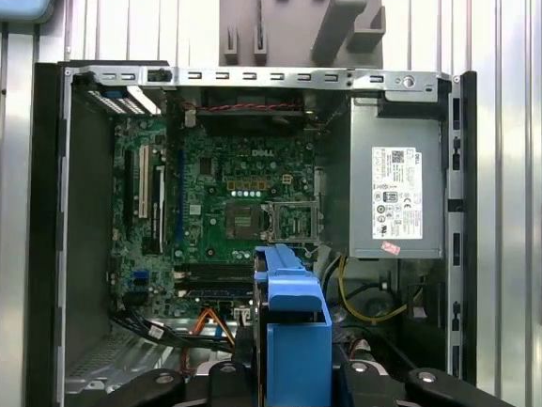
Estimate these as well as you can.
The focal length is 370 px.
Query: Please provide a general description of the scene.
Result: An open desktop computer case lies on a ribbed metallic surface, exposing a motherboard, cables and a power supply with a white label. Part of the gripper extends into view from the bottom of the photo. Grey equipment is visible beyond the top edge of the case.
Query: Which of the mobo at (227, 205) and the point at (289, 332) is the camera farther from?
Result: The mobo.
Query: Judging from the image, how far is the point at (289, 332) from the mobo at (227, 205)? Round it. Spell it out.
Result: Thirty-four centimetres.
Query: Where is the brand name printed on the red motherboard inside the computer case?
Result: The motherboard is green, not red; the name is near its top.
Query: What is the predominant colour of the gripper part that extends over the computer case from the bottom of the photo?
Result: The gripper part is predominantly blue.
